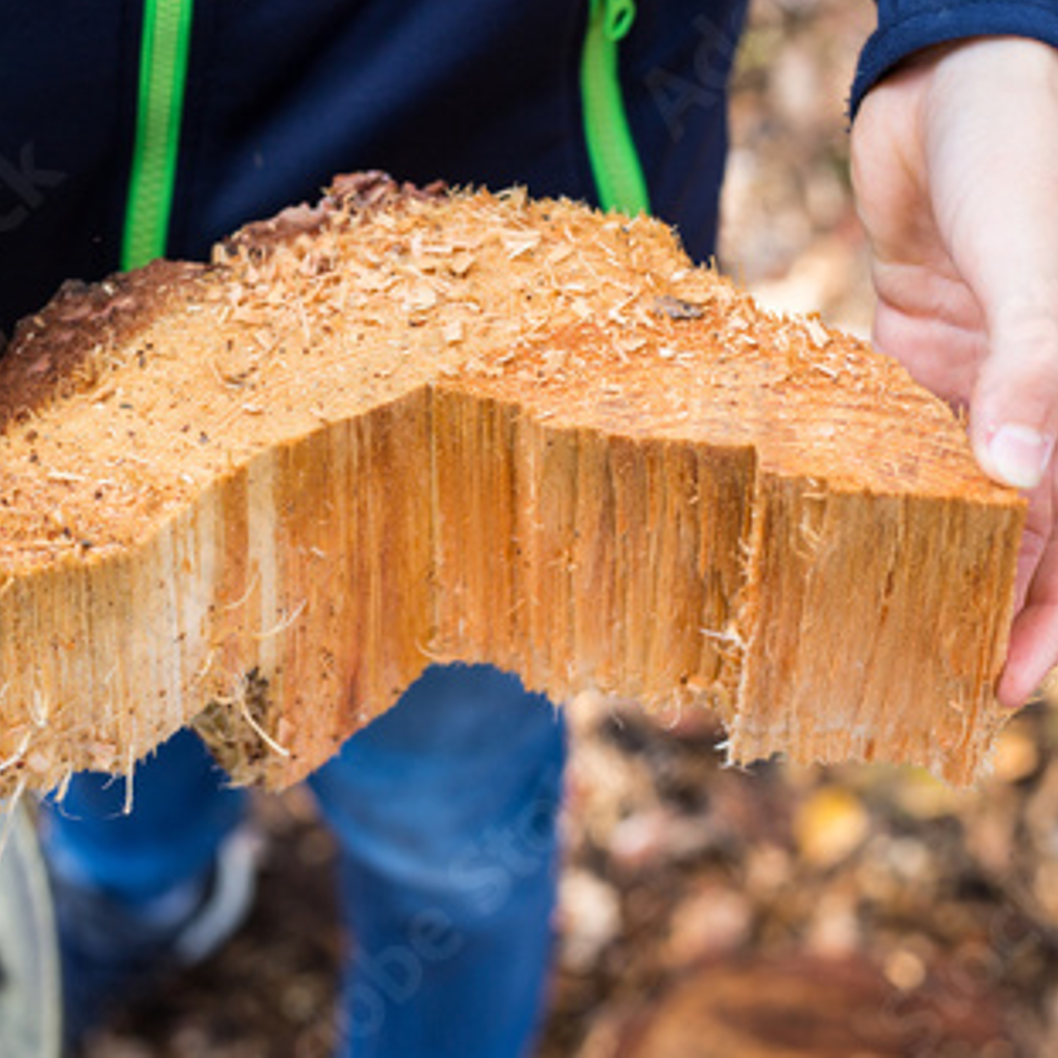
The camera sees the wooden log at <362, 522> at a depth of 52.5 centimeters.
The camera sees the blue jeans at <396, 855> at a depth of 75.7 centimeters.
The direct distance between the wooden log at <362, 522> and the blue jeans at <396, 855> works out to 27.2 centimeters.
